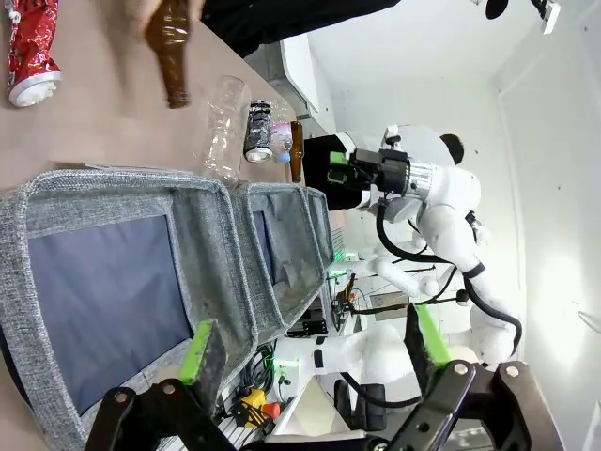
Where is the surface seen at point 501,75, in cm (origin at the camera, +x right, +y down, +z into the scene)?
(189.8, -146.0, 258.2)

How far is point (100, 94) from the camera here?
0.982 feet

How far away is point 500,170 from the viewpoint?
9.480 ft

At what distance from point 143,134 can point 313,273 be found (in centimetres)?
47.8

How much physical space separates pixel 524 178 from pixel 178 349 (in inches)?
125.45

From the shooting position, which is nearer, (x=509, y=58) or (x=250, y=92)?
(x=250, y=92)

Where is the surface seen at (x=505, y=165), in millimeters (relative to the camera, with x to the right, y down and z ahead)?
(1997, -632, 2862)

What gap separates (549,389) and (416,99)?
3.088 m

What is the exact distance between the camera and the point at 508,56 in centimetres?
229.8

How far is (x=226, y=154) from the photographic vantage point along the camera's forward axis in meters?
0.593

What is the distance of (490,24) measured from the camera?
1.906 metres

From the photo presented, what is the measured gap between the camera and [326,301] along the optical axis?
1.954 metres

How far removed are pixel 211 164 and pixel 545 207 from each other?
281.8 cm

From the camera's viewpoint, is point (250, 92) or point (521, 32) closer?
point (250, 92)

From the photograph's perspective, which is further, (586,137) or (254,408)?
(586,137)

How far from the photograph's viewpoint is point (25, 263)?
147 millimetres

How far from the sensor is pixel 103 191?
0.294 metres
